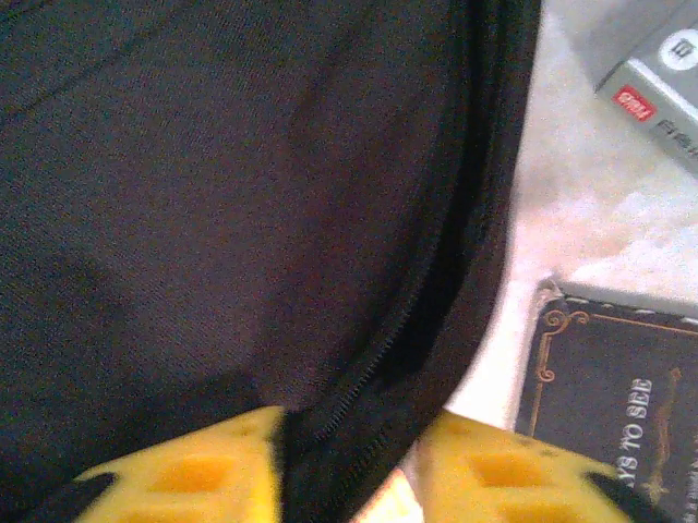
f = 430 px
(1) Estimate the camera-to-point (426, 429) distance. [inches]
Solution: about 3.4 inches
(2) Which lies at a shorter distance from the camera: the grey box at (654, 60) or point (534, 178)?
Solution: the grey box at (654, 60)
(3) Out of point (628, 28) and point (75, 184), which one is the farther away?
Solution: point (628, 28)
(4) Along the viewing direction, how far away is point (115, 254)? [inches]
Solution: about 6.3 inches
